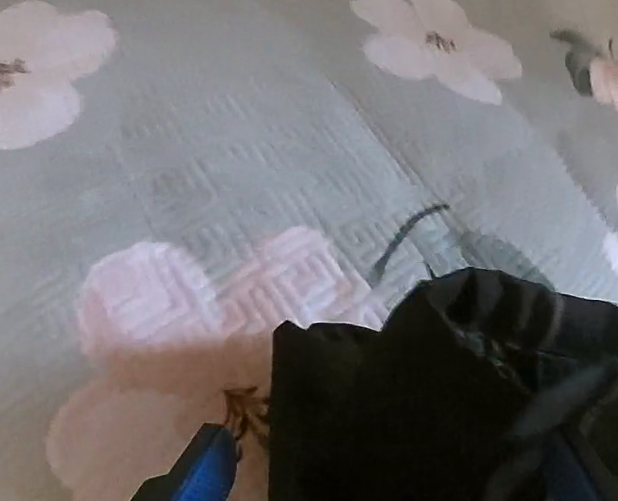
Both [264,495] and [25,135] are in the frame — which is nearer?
[264,495]

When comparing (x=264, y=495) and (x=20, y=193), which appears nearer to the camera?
(x=264, y=495)

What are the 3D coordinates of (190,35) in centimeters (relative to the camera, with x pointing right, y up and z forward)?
(-10.5, 18.2, 36.9)

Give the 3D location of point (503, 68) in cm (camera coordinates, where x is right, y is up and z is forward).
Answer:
(19.9, 20.1, 45.7)

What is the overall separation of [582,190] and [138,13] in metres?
0.439

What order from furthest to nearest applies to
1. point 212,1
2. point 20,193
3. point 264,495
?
point 212,1 → point 20,193 → point 264,495

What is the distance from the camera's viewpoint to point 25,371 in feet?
0.720

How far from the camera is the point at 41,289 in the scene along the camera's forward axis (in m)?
0.244

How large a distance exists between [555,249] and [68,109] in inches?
15.32

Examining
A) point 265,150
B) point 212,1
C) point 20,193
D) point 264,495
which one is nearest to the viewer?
point 264,495

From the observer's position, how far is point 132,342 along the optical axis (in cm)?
24.2

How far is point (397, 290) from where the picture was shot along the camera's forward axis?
0.294m

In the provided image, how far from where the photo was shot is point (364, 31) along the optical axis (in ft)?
1.389

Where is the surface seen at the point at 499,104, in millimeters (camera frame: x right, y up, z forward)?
(178, 145, 421)

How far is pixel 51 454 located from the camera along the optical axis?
0.203 metres

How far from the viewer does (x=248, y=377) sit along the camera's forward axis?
9.72 inches

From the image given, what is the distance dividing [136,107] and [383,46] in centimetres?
23.3

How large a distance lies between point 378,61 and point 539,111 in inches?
6.99

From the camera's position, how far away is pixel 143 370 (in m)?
0.236

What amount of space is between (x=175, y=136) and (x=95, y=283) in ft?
0.382

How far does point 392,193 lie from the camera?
1.089 feet

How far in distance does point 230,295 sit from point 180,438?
3.33 inches

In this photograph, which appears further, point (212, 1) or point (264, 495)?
point (212, 1)
